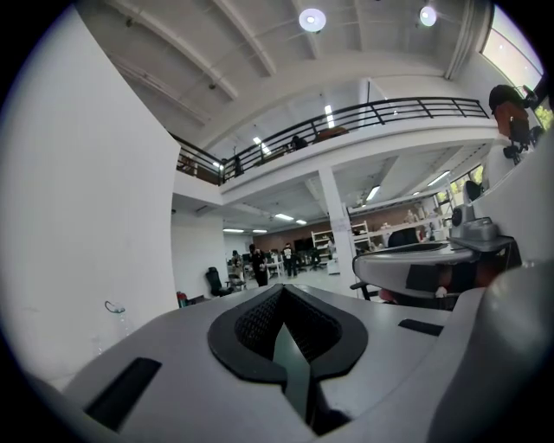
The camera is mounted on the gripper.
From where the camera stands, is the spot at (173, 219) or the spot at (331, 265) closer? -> The spot at (173, 219)
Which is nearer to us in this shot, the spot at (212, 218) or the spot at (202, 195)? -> The spot at (202, 195)
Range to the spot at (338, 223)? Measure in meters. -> 1.93 meters
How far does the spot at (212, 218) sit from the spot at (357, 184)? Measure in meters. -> 4.76 meters
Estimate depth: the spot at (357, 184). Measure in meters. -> 3.55 meters
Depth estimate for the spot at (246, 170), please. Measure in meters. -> 3.22 meters
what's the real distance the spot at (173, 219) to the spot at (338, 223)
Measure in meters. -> 3.81 meters
